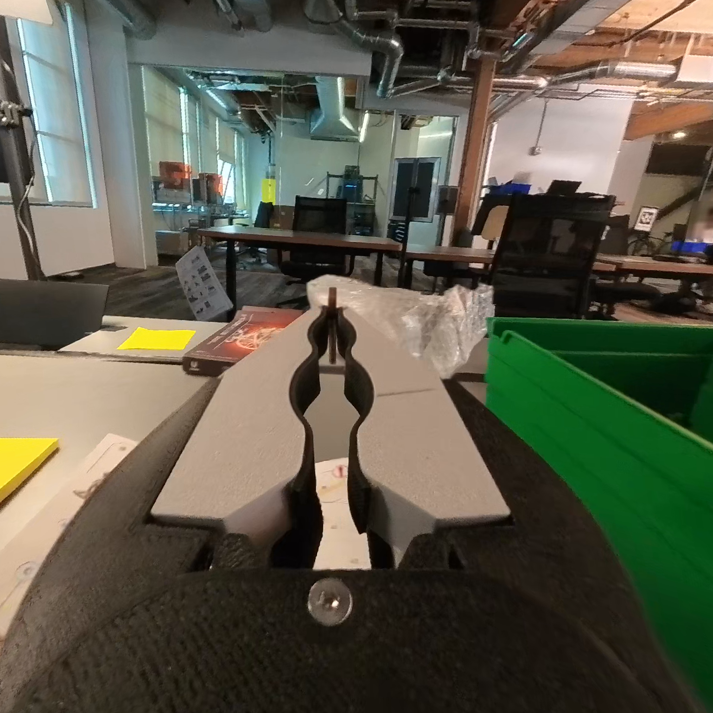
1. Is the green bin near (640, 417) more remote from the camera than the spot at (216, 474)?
yes
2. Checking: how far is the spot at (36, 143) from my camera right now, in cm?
344.5 centimeters
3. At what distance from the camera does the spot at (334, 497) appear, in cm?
23.9 centimeters
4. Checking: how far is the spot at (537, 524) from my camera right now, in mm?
66 millimeters
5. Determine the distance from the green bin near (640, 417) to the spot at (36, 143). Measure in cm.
514.4 centimeters
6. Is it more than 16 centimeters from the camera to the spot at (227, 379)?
no
